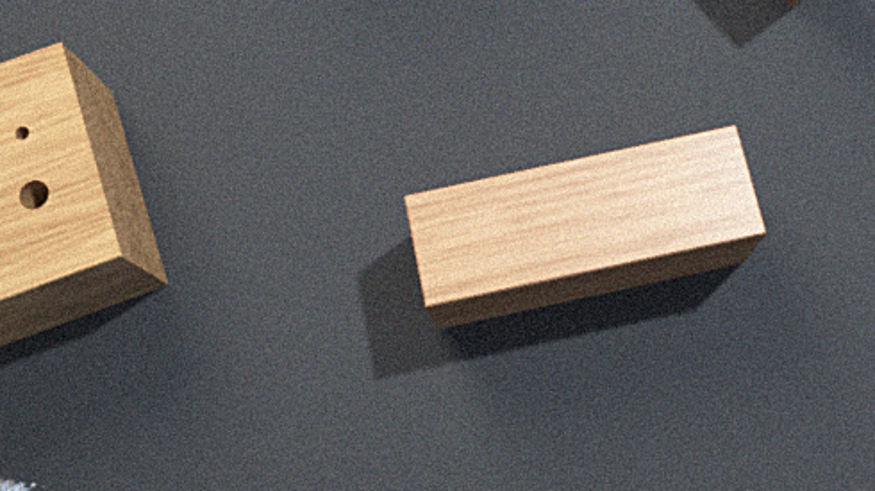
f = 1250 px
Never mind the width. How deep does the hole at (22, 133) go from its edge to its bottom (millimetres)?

8

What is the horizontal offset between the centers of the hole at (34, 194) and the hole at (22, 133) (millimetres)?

24

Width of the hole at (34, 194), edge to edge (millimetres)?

11

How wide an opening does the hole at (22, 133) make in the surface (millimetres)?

5

